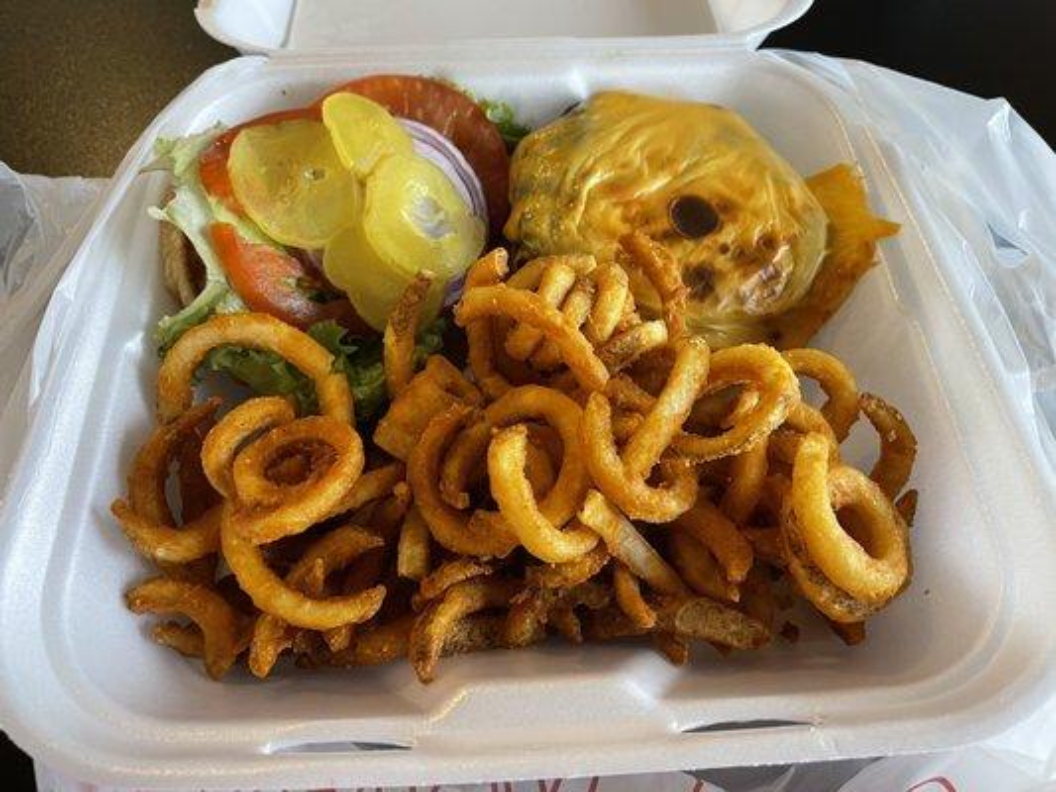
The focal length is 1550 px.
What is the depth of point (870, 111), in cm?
44.4
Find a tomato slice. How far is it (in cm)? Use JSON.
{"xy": [448, 125], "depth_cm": 44.8}
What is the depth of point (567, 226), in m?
0.42
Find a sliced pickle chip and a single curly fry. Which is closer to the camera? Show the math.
Sliced pickle chip: at (294, 183), depth ≈ 41.8 cm
Single curly fry: at (833, 537), depth ≈ 33.2 cm
Depths: 33.2 < 41.8
Closer: single curly fry
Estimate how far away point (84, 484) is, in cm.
36.5
